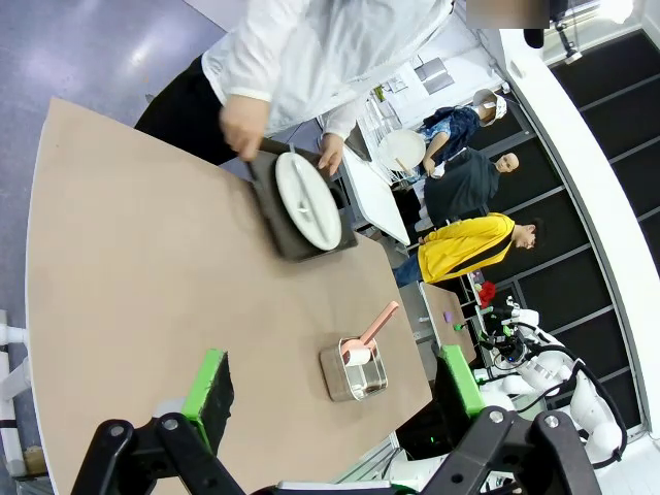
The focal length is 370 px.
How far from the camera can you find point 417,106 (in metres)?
3.85

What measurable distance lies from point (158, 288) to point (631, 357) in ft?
13.75

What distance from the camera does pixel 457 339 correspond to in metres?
2.34

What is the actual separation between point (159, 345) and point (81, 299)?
0.370 feet

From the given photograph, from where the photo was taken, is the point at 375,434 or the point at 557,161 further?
the point at 557,161

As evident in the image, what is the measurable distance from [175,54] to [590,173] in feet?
12.72

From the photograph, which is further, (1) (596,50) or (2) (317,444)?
(1) (596,50)

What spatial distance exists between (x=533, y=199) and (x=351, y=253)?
3.30 metres

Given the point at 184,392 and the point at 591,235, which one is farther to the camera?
the point at 591,235

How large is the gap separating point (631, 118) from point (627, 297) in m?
1.92

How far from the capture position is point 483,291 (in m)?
3.85

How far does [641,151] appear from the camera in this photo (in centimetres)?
283.2

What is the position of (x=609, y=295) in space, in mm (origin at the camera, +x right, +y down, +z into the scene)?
(2869, 433, 3052)

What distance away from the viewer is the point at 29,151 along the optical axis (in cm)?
107.2

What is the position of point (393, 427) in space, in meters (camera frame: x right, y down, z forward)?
(0.160, 0.433, 0.853)

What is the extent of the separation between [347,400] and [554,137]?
3.86 metres

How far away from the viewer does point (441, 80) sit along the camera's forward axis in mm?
3730

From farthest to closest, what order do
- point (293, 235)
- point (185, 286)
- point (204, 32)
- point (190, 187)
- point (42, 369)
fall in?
point (204, 32) > point (293, 235) > point (190, 187) > point (185, 286) > point (42, 369)

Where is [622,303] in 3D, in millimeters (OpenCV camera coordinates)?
(2914, 503, 2889)

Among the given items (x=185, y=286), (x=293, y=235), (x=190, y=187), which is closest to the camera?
(x=185, y=286)

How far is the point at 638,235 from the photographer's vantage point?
9.282ft

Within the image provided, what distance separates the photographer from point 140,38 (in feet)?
6.00

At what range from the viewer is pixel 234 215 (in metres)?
0.66
